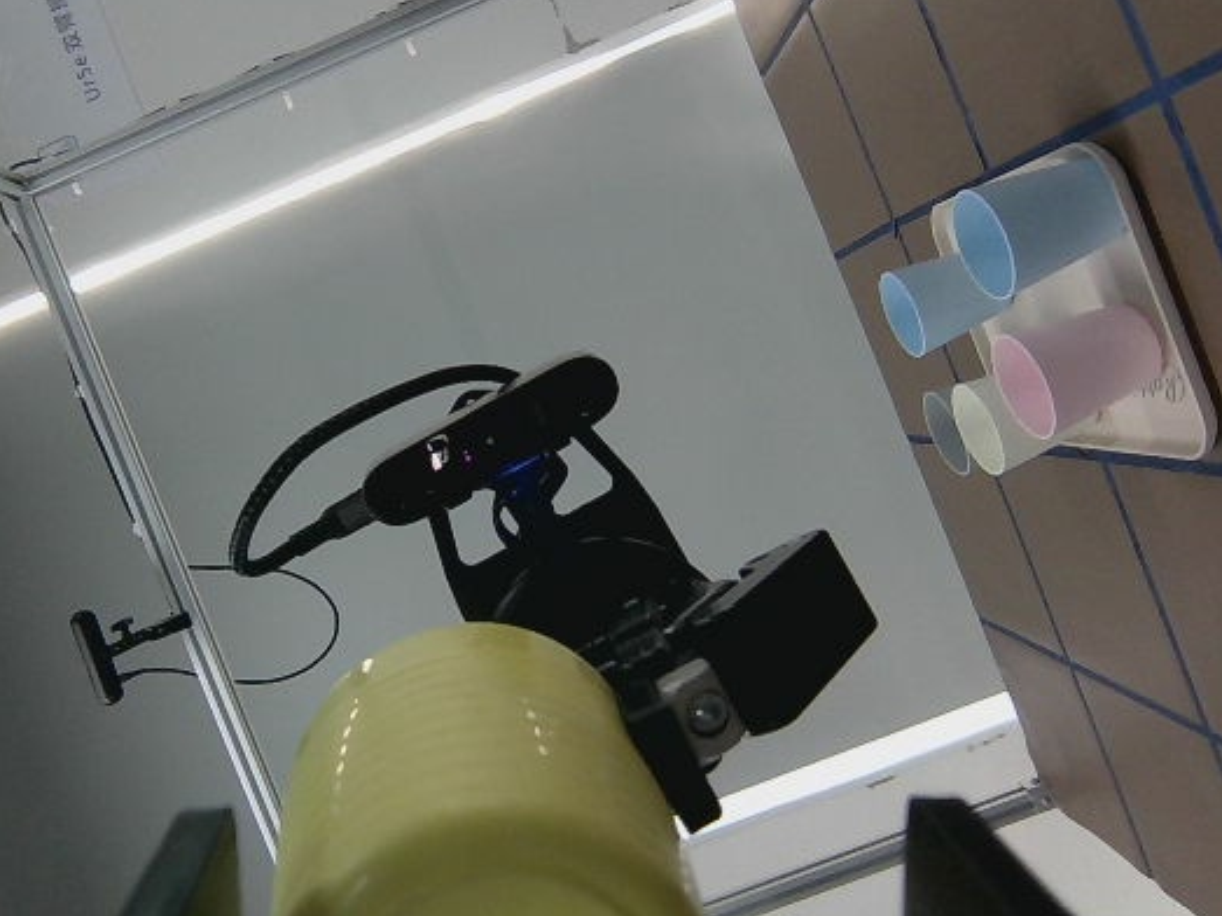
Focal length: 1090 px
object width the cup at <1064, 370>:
63 millimetres.
